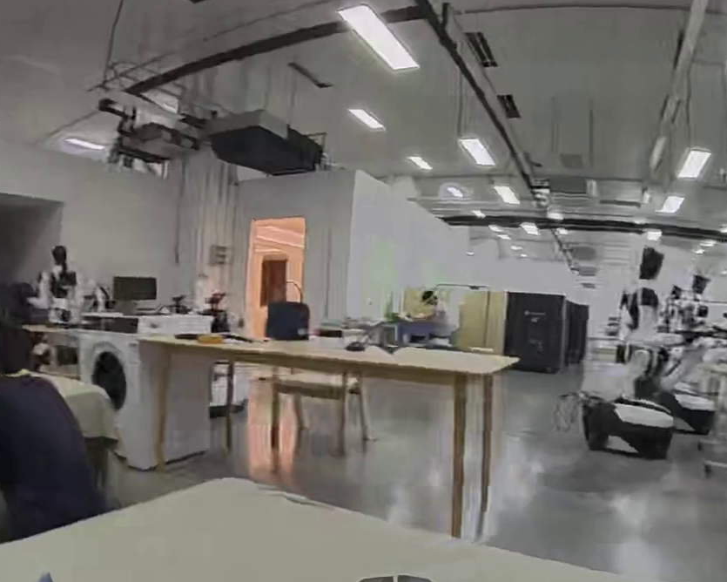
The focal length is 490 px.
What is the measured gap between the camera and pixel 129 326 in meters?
2.505

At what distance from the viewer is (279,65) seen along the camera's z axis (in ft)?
26.636

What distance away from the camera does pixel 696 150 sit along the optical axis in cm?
553.7

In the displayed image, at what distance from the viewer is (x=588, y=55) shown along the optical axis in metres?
6.474

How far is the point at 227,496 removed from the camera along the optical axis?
1.112 metres

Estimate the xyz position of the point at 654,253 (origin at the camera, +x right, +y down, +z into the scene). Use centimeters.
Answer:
(215.3, -35.3, 328.1)

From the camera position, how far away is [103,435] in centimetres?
176.4

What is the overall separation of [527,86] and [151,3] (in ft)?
19.828

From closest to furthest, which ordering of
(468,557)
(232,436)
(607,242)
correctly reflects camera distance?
(468,557) → (232,436) → (607,242)

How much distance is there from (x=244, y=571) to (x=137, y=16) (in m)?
7.713

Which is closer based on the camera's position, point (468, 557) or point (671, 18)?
point (468, 557)

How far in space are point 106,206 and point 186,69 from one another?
2.736 metres

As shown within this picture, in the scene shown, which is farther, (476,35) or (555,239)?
(555,239)

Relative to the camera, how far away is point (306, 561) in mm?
812

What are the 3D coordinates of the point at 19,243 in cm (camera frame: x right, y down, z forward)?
(-491.3, -86.9, 604.1)

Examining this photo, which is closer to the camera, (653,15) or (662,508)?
(662,508)

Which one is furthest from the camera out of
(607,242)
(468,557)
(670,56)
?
(607,242)

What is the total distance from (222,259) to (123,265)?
65.93 inches

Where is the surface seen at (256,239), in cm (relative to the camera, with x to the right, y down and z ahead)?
(-178.5, -89.1, 816.6)

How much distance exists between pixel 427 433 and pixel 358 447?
760mm

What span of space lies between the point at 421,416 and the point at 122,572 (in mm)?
3934

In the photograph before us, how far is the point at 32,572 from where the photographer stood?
2.069 ft

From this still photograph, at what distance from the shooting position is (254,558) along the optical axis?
31.77 inches
